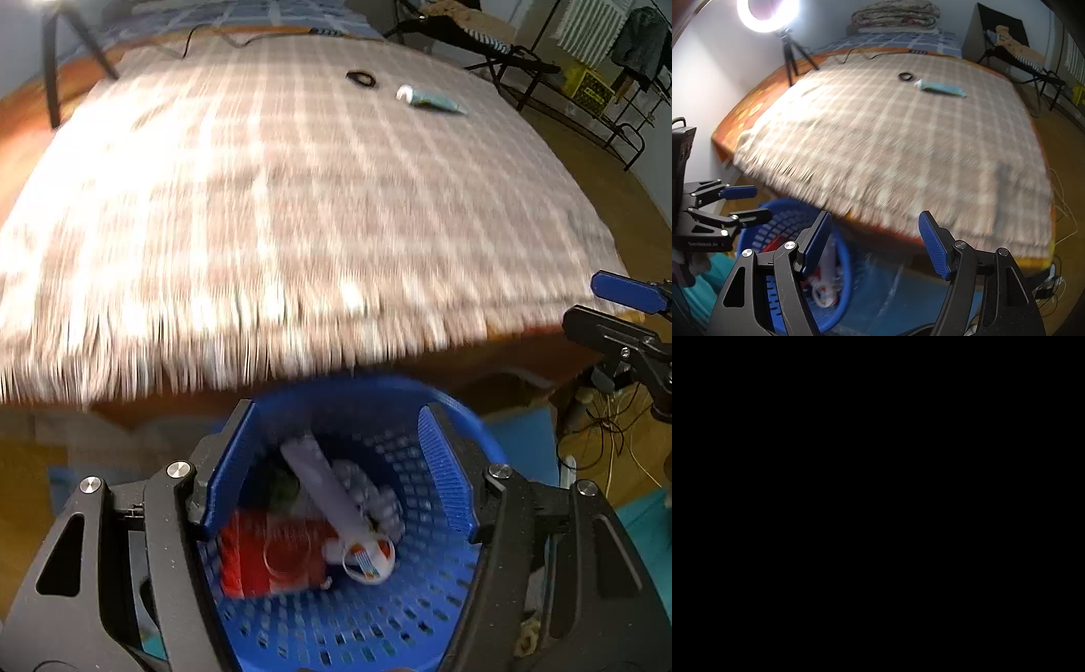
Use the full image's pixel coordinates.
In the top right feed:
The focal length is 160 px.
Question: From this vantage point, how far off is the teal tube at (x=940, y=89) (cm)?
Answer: approx. 27.0 cm

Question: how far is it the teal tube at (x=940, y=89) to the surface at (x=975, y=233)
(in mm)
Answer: approx. 267 mm

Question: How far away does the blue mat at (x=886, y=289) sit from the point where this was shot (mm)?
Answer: approx. 347 mm

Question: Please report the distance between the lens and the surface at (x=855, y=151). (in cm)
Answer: approx. 21.9 cm

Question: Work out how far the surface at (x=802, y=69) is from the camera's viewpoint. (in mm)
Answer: approx. 520 mm

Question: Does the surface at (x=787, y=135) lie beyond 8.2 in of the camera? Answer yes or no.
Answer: yes

